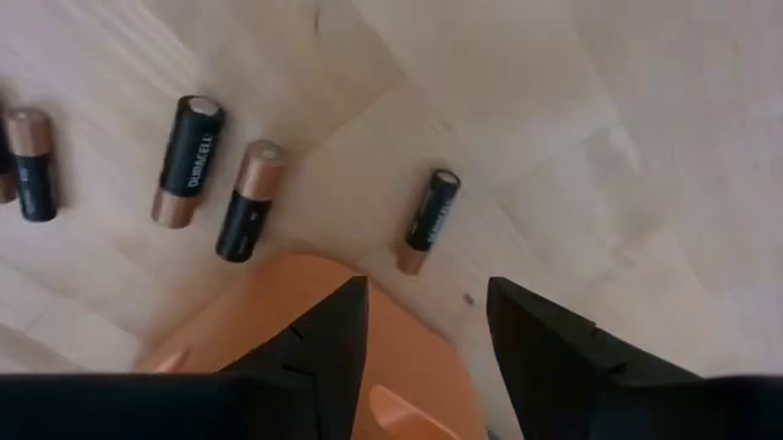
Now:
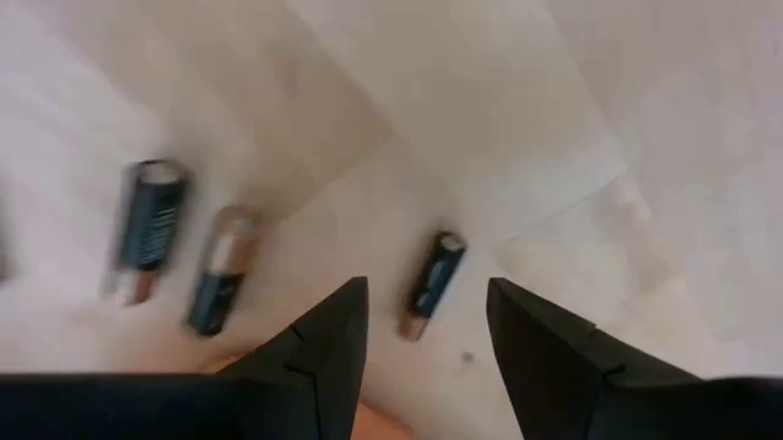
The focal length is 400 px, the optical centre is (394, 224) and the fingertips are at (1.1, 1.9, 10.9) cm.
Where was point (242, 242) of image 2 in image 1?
[270, 172]
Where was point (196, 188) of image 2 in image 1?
[232, 122]
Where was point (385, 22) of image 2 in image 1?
out of view
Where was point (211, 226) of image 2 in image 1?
[243, 157]
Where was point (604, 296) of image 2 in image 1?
[596, 240]
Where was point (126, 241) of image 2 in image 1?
[172, 166]
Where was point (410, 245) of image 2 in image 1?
[412, 182]
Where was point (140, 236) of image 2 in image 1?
[182, 163]
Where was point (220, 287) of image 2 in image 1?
[250, 213]
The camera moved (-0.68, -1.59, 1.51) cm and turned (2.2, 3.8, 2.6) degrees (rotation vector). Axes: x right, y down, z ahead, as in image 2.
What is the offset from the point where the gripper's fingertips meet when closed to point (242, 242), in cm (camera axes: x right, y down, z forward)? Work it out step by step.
In image 1: (270, 172)
Lens distortion: small
With the camera's turn undone = (270, 172) rotated by (-2.2, -3.8, -2.6) degrees = (239, 193)
Disparity in y = 193 - 242 = -49 px
Pixels from centre = 193 - 224 = -31 px
Depth = (focal length × move down - pixels from centre × move ahead) / disparity = (400 × (-1.59) - (-31) × 1.51) / (-49) = (-636 - (-46.81)) / (-49) = -589.19 / (-49) = 12.0 cm
Right of the camera = (x - centre x) × depth / focal length = (242 - 394) × 12.0 / 400 = -4.6 cm
Down from the camera = (y - centre y) × depth / focal length = (242 - 224) × 12.0 / 400 = 0.5 cm
Offset = (right, down, depth) - fingertips = (-4.6, 0.5, 12.0) - (1.1, 1.9, 10.9) = (-5.7, -1.4, 1.1) cm
Between the fingers? no
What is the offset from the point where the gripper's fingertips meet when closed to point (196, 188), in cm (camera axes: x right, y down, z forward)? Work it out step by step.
In image 1: (232, 122)
Lens distortion: small
With the camera's turn undone = (232, 122) rotated by (-2.2, -3.8, -2.6) degrees = (198, 144)
Disparity in y = 144 - 188 = -44 px
Pixels from centre = 144 - 224 = -80 px
Depth = (focal length × move down - pixels from centre × move ahead) / disparity = (400 × (-1.59) - (-80) × 1.51) / (-44) = (-636 - (-120.8)) / (-44) = -515.2 / (-44) = 11.7 cm
Right of the camera = (x - centre x) × depth / focal length = (196 - 394) × 11.7 / 400 = -5.8 cm
Down from the camera = (y - centre y) × depth / focal length = (188 - 224) × 11.7 / 400 = -1.1 cm
Offset = (right, down, depth) - fingertips = (-5.8, -1.1, 11.7) - (1.1, 1.9, 10.9) = (-6.9, -3.0, 0.8) cm
Between the fingers? no
